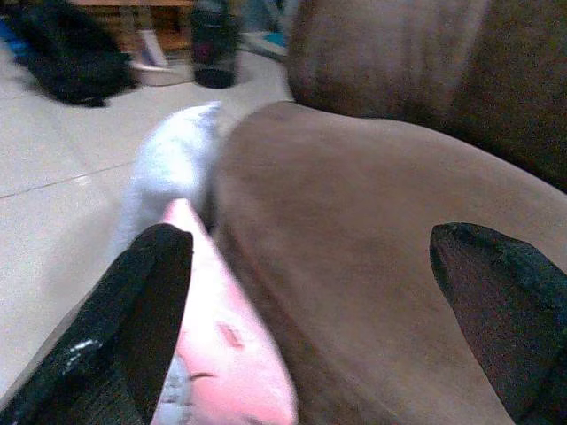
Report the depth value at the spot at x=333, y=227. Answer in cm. 40 centimeters.
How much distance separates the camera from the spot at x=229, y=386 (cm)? 29 centimeters.
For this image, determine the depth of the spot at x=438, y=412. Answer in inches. 12 inches.
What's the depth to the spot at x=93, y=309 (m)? 0.06 meters.
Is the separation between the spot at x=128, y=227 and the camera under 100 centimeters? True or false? True.
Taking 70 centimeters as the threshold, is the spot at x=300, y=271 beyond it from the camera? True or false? False.
